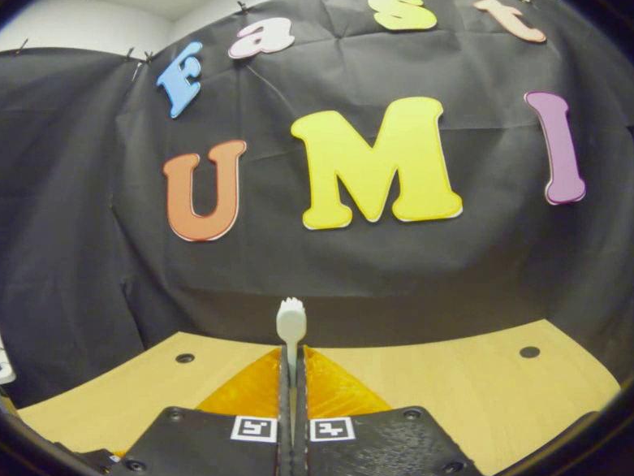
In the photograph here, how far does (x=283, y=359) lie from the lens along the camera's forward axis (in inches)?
4.90

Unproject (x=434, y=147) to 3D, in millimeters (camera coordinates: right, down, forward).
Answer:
(266, -225, 505)

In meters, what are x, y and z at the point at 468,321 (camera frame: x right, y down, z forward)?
(0.377, 0.232, 0.531)

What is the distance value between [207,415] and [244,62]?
3.143 feet

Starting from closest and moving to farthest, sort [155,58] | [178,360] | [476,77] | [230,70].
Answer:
[476,77] < [178,360] < [230,70] < [155,58]

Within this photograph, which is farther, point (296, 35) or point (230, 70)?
point (230, 70)

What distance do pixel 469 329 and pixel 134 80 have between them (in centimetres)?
174.5

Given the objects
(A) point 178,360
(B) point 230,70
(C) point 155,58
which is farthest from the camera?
(C) point 155,58

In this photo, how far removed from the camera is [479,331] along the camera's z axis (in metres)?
0.530

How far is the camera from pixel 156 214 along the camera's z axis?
74.3 cm

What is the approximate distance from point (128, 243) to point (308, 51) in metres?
0.963

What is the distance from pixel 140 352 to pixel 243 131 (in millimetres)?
1027

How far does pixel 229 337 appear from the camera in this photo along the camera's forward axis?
0.701m

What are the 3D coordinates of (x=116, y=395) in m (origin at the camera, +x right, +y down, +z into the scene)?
(-0.443, 0.417, 0.343)

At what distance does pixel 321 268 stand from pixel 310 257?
0.124 ft

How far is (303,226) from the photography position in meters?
0.618

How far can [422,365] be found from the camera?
499 millimetres

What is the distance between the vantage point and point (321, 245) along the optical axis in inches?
23.81

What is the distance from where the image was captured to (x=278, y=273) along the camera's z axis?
63.2 centimetres

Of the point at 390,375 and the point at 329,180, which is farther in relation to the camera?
the point at 329,180

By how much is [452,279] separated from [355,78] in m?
0.609

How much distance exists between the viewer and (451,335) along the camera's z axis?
1.804 feet

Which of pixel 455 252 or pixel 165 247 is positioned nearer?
pixel 455 252
